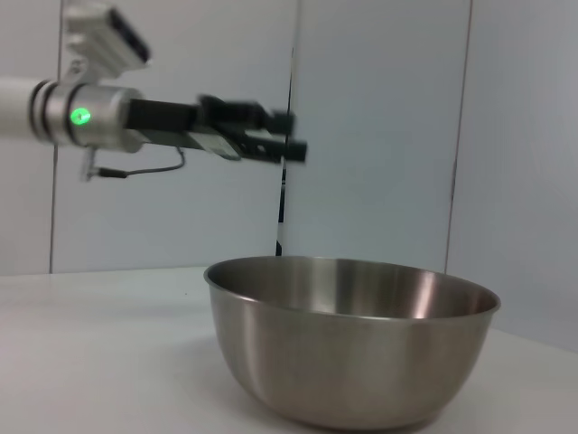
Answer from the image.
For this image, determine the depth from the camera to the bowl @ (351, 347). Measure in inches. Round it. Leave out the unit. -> 13
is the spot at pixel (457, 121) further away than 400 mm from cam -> yes
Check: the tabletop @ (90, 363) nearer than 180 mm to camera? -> no
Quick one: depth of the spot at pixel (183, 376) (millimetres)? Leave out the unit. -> 431
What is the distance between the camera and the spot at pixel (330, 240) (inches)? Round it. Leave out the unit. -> 36
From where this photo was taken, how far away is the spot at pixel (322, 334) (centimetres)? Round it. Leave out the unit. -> 32
